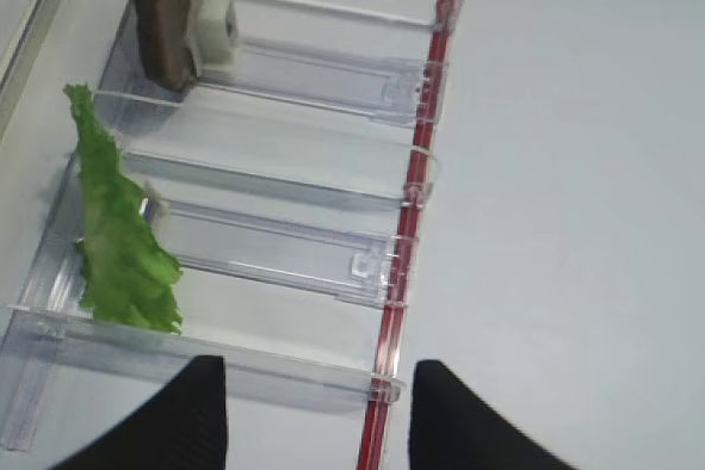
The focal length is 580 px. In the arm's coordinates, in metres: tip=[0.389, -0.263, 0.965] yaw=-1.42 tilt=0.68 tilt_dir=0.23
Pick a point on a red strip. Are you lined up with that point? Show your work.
Red strip: pixel (375, 426)
Spot straight below the gripper: (343, 422)
Gap right in the picture ≈ 0.016 m
Gap up in the picture ≈ -0.001 m
Picture right, in the arm's axes = (cos(yaw), sin(yaw)) = (cos(-1.42), sin(-1.42)) = (0.150, -0.989)
Picture up, in the arm's axes = (-sin(yaw), cos(yaw)) = (0.989, 0.150)
Move = gap right · picture right + gap up · picture up = 0.016 · (0.150, -0.989) + (-0.001) · (0.989, 0.150) = (0.001, -0.016) m
New position = tip + move = (0.389, -0.263) + (0.001, -0.016) = (0.390, -0.279) m
Distance to move = √(0.001² + (-0.016)²) = 0.016 m
Lined up (within 0.02 m)? 0.016 < 0.02, so yes
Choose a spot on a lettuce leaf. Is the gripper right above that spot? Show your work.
Lettuce leaf: pixel (130, 274)
Spot straight below the gripper: (343, 422)
Gap right in the picture ≈ -0.086 m
Gap up in the picture ≈ 0.055 m
Picture right, in the arm's axes = (cos(yaw), sin(yaw)) = (cos(-1.42), sin(-1.42)) = (0.150, -0.989)
Picture up, in the arm's axes = (-sin(yaw), cos(yaw)) = (0.989, 0.150)
Move = gap right · picture right + gap up · picture up = -0.086 · (0.150, -0.989) + 0.055 · (0.989, 0.150) = (0.041, 0.093) m
New position = tip + move = (0.389, -0.263) + (0.041, 0.093) = (0.430, -0.170) m
Distance to move = √(0.041² + 0.093²) = 0.102 m
Lined up (within 0.02 m)? 0.102 ≥ 0.02, so no
